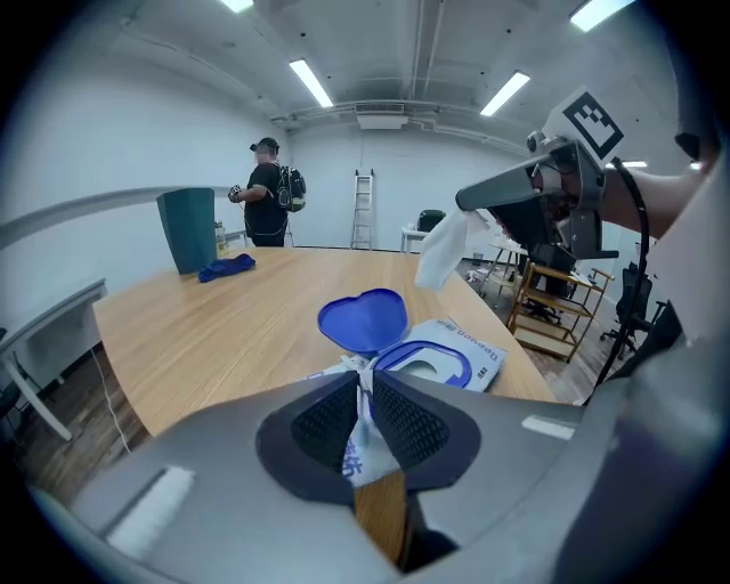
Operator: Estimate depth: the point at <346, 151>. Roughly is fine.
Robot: ~326 centimeters
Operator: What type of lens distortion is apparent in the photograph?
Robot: The photograph shows strong wide-angle, fisheye-style distortion, with dark corners around the edges.
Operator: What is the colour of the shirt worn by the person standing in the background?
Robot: The person's shirt is black.
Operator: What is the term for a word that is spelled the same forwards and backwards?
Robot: Such a word is called a palindrome.
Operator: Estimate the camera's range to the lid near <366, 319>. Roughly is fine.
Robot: ~19 centimeters
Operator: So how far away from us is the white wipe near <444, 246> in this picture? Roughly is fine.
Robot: ~19 centimeters
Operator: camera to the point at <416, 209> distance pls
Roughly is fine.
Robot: ~344 centimeters
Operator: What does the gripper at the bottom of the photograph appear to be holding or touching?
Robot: The gripper's jaws appear to be closed on a piece of thin, whitish material at the near end of a packet.
